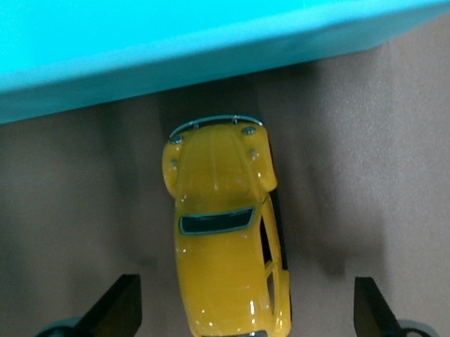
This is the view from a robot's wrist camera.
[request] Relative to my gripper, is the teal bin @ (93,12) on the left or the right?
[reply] Left
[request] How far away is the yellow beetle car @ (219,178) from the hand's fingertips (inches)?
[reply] About 2.2 in
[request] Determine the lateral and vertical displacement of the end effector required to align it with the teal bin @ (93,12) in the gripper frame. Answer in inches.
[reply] 2.8 in left; 4.9 in up
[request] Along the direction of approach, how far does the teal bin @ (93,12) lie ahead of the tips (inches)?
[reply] About 0.5 in
